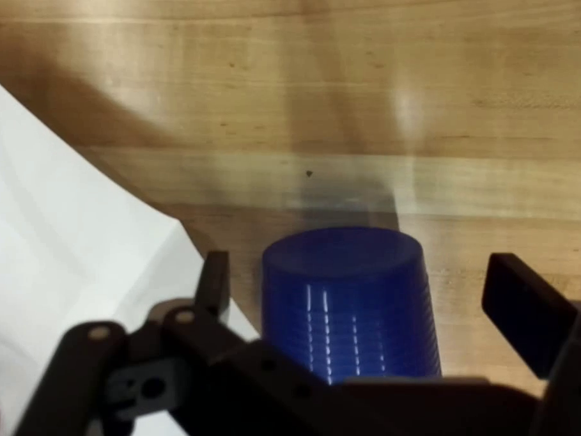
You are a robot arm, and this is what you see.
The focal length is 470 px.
Query: Judge whether the ribbed blue cup at [348, 307] lies more than 20 cm away from the camera.
Result: no
Query: Estimate depth: the spot at pixel [467, 25]. (Unit: centimeters) No need to be exact.
Result: 19 cm
Query: Looking at this photo, what's the depth of the spot at pixel [97, 114] (centimeters)? No need to be exact.
Result: 20 cm
Query: Compute the depth of the spot at pixel [266, 183] in camera coordinates. (Unit: centimeters) No need to be exact.
Result: 21 cm
Query: Along the viewing direction, how far away is the spot at pixel [327, 73] (centimeters)? No need to be exact.
Result: 19 cm
Query: Please report the distance between the lens and the spot at pixel [208, 291]. (Unit: centimeters) No need to be exact.
Result: 13 cm
Query: Can you estimate how far the ribbed blue cup at [348, 307] is from the spot at pixel [327, 73] (centimeters)? No need to be exact.
Result: 10 cm
